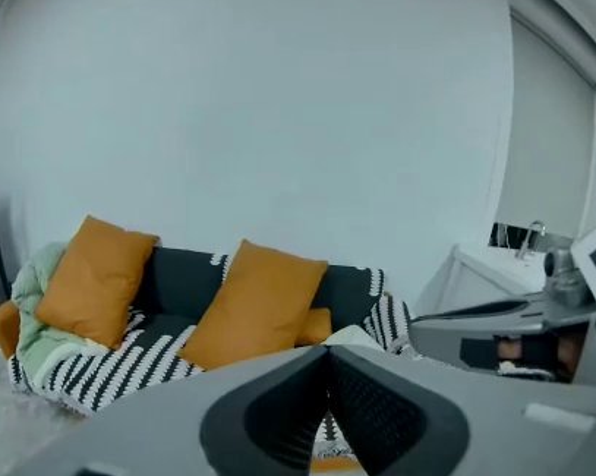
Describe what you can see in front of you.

Beyond the dark-tipped gripper is a sofa with orange cushions, a black-and-white patterned cover and a pale green blanket, set against a plain pale wall, with a white counter and a metal faucet off to the right.

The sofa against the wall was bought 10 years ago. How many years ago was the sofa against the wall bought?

10 years ago

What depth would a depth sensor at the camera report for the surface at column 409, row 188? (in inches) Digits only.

37.1

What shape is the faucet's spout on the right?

The faucet's spout is curved, arching over at the top.

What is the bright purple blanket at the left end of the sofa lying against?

The blanket at the left end of the sofa is pale green, not purple, and it lies against a cushion.

